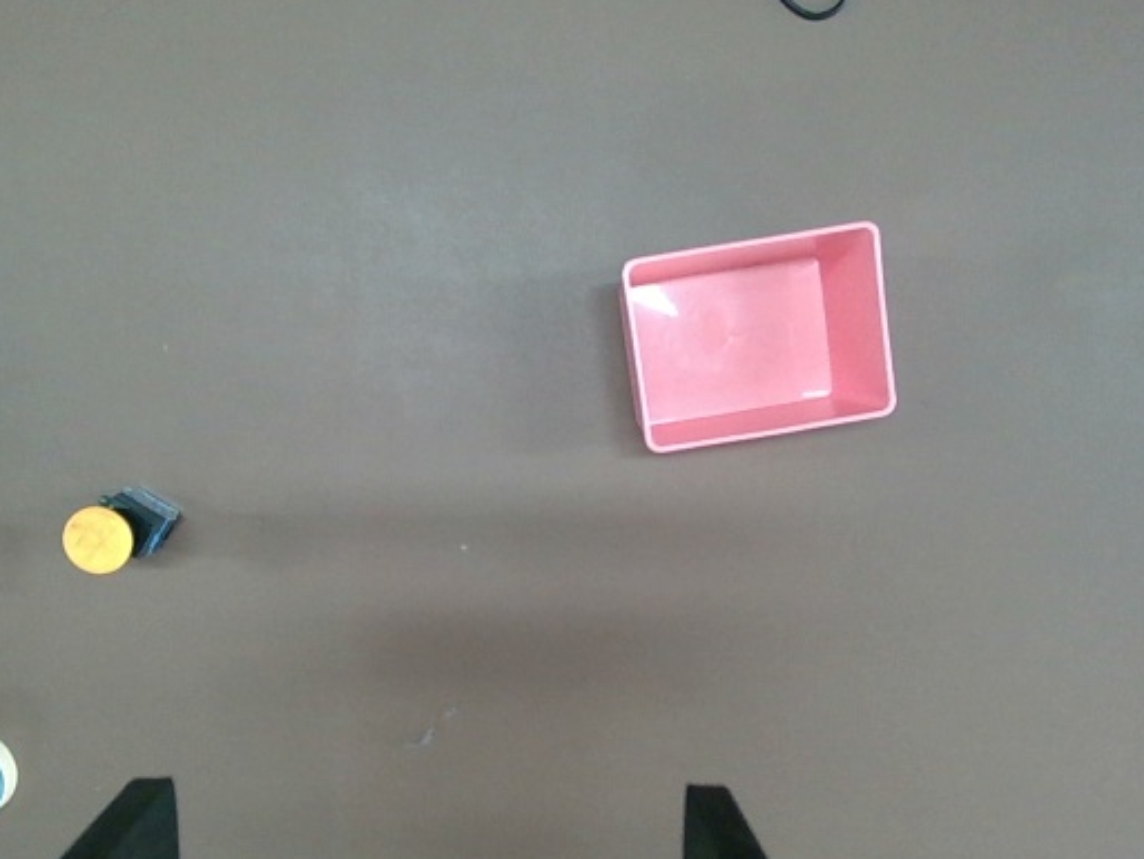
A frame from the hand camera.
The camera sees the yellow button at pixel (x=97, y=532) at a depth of 0.487 m.
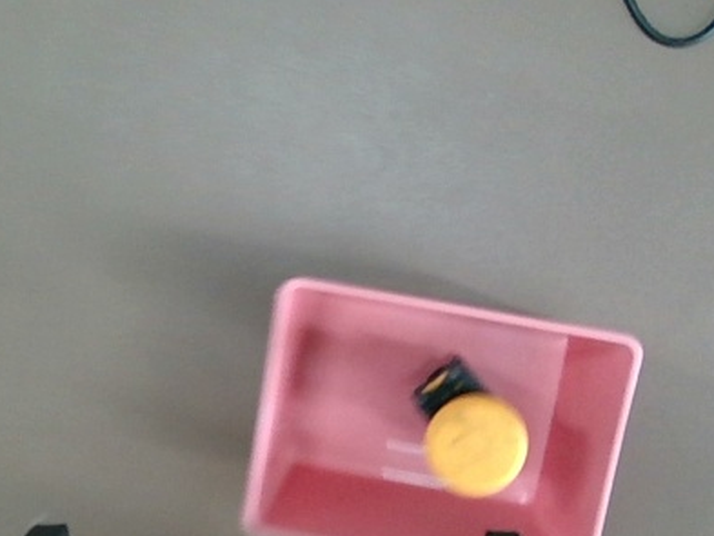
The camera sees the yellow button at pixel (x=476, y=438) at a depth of 0.270 m.
